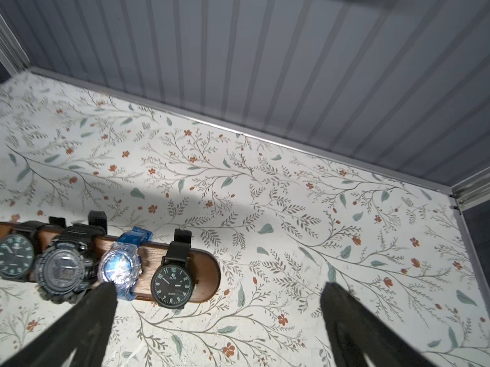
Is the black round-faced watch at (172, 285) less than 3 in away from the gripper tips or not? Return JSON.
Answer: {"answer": false}
